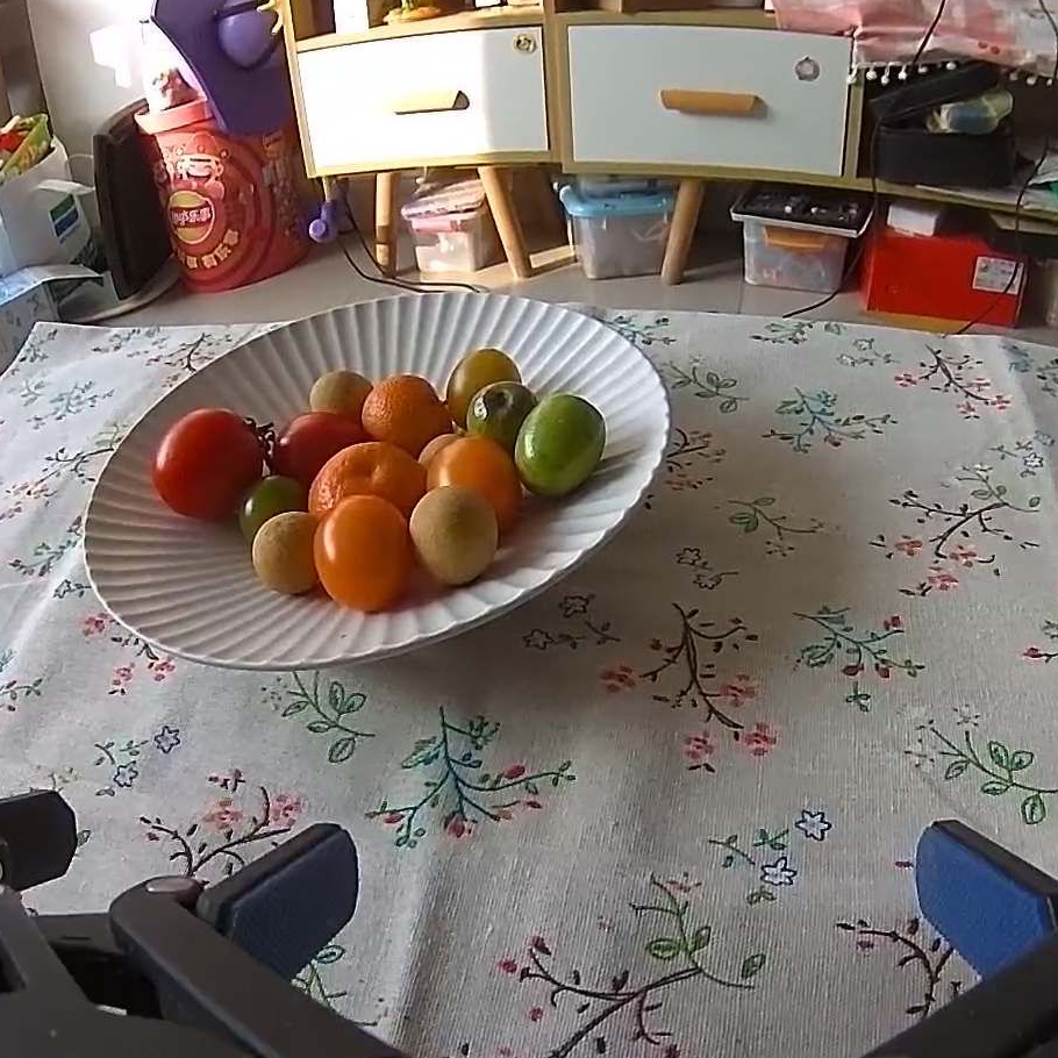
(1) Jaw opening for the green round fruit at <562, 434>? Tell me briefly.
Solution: Somewhere near 3.2 centimeters.
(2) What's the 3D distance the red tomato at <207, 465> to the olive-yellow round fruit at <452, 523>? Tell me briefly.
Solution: Approximately 10.4 centimeters.
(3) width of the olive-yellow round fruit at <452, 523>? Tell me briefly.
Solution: Around 2.4 centimeters across.
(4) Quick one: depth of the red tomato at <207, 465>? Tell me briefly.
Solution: Roughly 26.9 centimeters from the viewpoint.
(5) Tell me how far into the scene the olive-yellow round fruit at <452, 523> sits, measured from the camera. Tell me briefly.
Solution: 23.9 centimeters or so.
